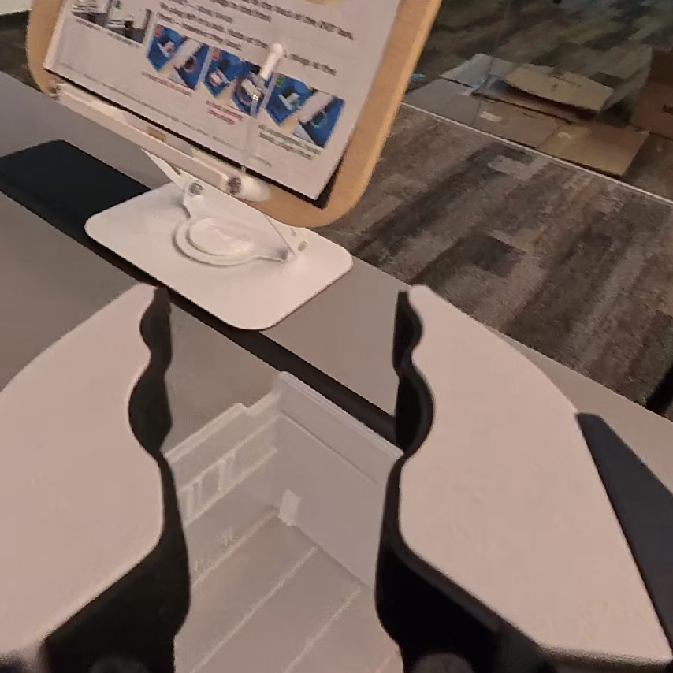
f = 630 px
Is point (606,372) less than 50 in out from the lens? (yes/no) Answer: No.
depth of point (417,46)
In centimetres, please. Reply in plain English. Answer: Point (417,46) is at a depth of 38 cm.
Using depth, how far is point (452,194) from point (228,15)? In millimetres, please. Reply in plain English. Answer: The distance from point (452,194) to point (228,15) is 2018 mm.
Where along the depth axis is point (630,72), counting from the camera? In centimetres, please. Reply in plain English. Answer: In this image, the depth of point (630,72) is roughly 390 cm.
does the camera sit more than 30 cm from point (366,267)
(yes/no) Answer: Yes.
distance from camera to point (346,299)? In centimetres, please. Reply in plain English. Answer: The estimated depth of point (346,299) from the camera is 58 cm.
